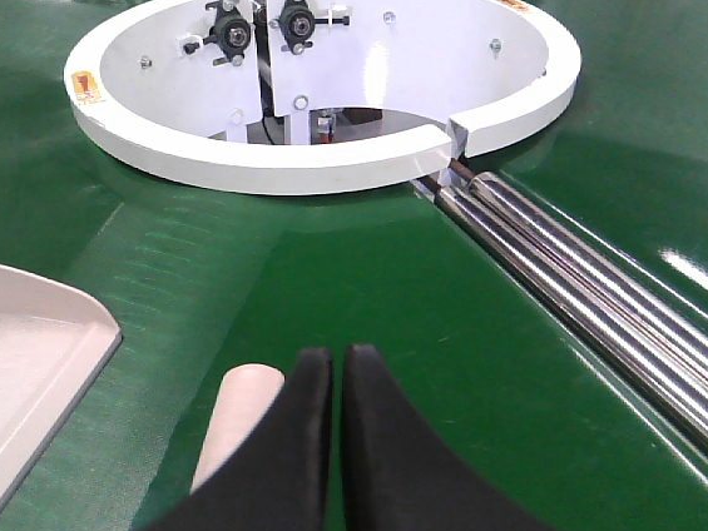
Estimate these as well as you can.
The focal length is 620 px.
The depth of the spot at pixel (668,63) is 0.852 m.
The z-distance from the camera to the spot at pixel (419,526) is 0.066 m.
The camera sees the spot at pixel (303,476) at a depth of 0.078 m.
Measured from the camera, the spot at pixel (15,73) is 0.793 m away.
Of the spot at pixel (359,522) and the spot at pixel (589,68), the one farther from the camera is the spot at pixel (589,68).
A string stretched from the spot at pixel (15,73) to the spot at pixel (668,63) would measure 0.871 m.
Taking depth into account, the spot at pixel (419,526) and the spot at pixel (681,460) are 0.385 m apart.
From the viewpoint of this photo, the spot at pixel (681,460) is 0.389 m away.
